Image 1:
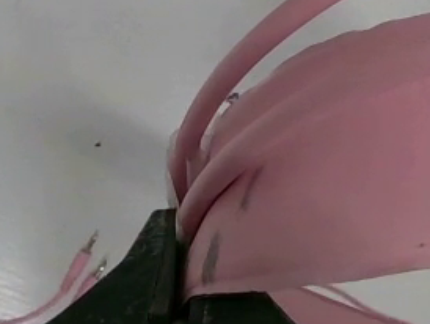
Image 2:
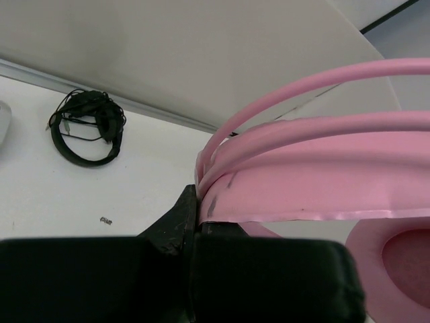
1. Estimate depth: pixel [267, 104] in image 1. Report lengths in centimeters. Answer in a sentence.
I'd say 11.1 cm.
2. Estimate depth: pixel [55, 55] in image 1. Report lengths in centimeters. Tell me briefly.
About 39.2 cm from the camera.
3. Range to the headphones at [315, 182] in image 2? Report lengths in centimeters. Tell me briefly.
8.9 cm.
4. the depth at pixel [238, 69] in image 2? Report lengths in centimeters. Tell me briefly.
Roughly 71.1 cm from the viewpoint.
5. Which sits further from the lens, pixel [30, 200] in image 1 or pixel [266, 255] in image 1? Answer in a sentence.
The more distant is pixel [30, 200] in image 1.
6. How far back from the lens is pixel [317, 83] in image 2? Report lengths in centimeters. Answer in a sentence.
I'd say 10.5 cm.
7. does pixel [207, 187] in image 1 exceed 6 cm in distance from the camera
Yes.
